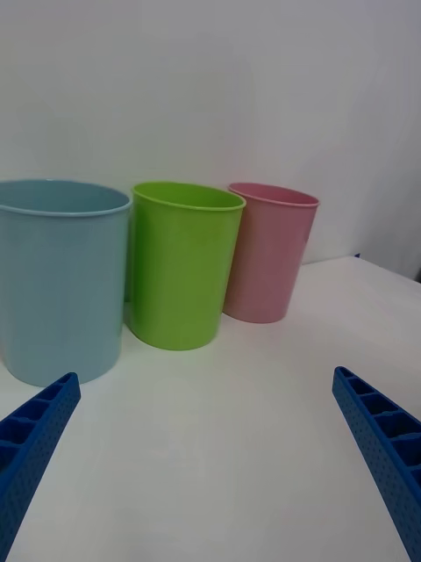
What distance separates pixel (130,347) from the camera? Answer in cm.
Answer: 50.0 centimetres
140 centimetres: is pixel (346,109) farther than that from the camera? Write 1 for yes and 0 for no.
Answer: 0
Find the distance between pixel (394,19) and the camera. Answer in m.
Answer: 0.751 metres
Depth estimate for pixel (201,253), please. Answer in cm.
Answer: 45.5 centimetres
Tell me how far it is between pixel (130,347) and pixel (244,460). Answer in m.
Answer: 0.227 metres
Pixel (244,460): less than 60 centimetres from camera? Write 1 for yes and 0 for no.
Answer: 1
